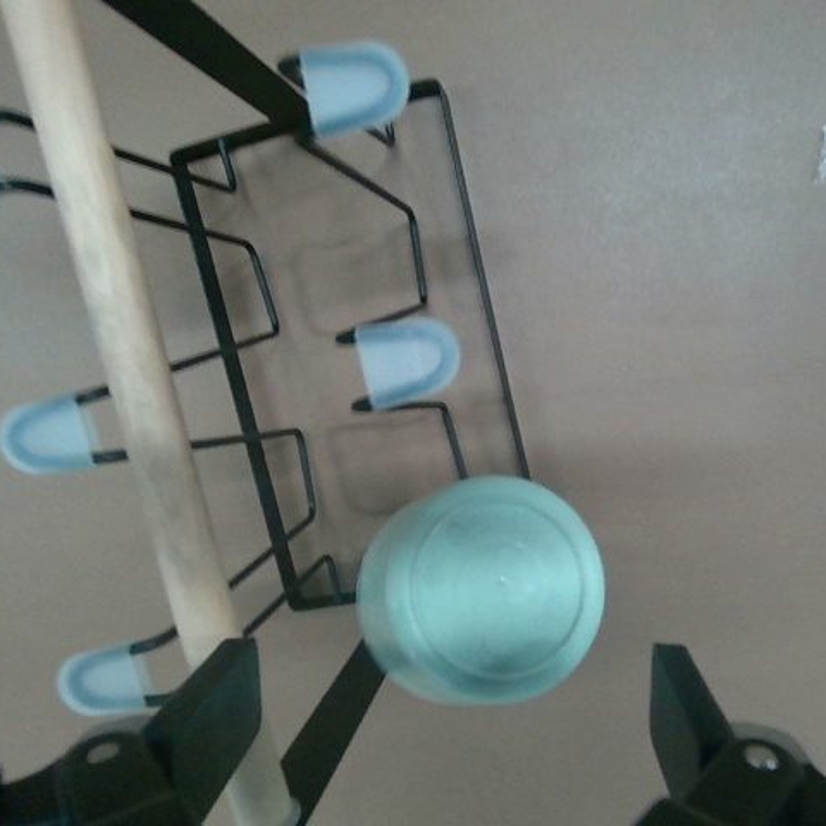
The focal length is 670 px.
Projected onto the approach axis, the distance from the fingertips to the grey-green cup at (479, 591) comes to 4 centimetres.
